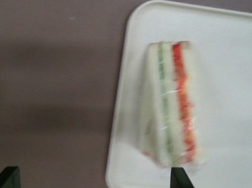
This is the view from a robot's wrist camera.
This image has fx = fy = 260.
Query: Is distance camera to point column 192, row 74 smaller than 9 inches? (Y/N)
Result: N
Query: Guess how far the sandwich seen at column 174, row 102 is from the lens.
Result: Its depth is about 10.8 inches.
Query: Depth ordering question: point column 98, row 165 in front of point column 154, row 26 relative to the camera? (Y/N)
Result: N
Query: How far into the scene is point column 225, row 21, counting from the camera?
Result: Roughly 12.2 inches.
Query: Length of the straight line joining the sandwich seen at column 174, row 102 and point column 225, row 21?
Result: 4.9 inches or so.
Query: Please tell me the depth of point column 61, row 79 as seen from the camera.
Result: Approximately 12.7 inches.
